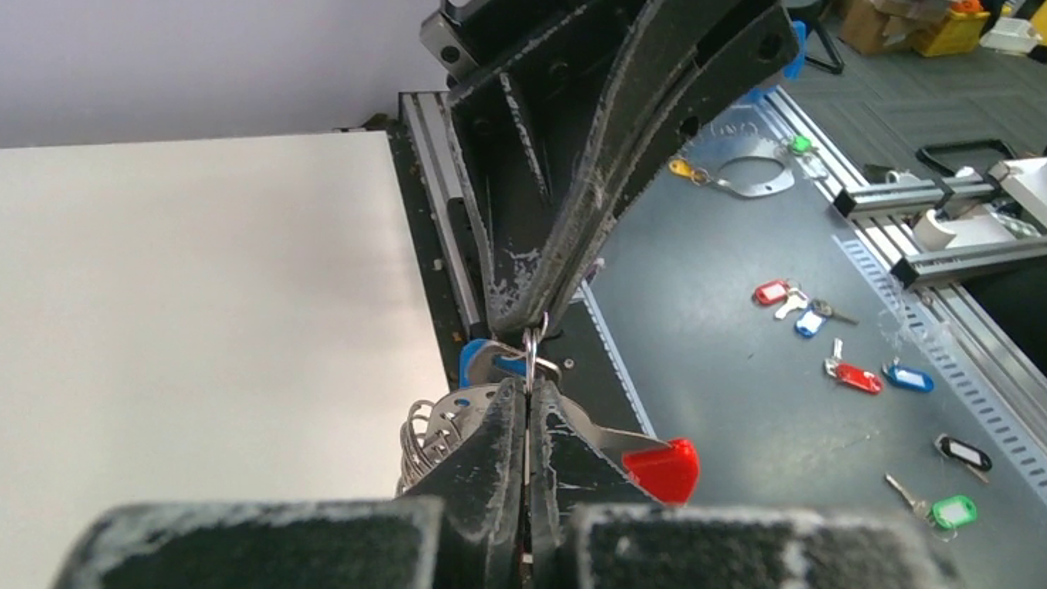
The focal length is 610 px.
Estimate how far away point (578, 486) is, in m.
0.08
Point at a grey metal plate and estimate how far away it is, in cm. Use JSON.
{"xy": [800, 442], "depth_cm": 54.7}
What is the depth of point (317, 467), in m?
0.47
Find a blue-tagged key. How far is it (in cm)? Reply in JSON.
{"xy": [905, 378], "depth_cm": 60.8}
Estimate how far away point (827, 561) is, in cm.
3.2
